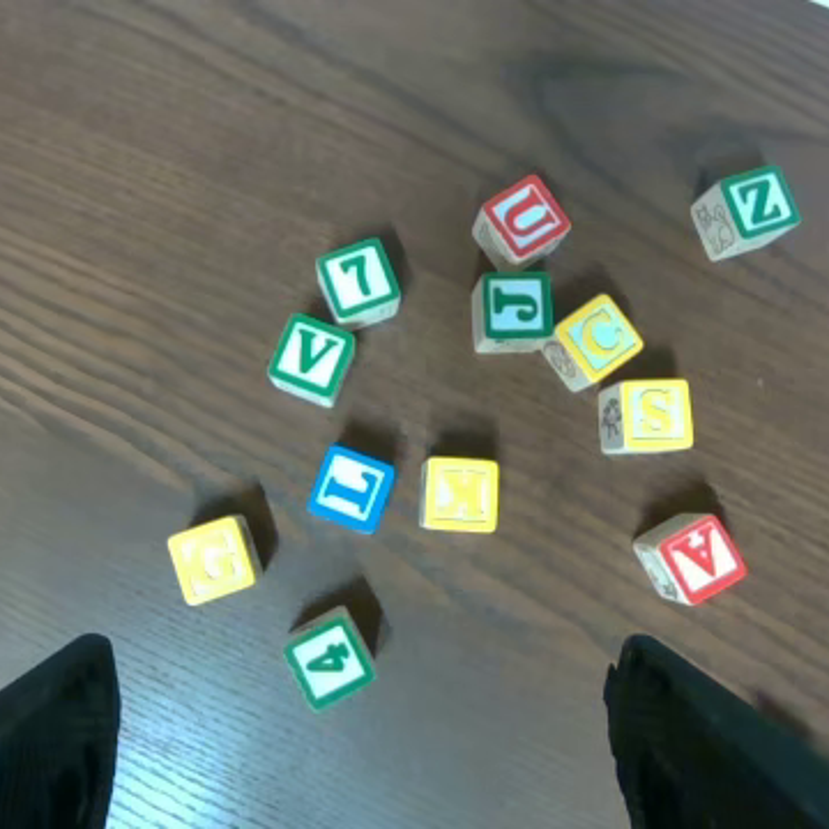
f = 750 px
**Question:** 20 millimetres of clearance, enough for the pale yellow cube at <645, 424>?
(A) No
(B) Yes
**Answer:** (A)

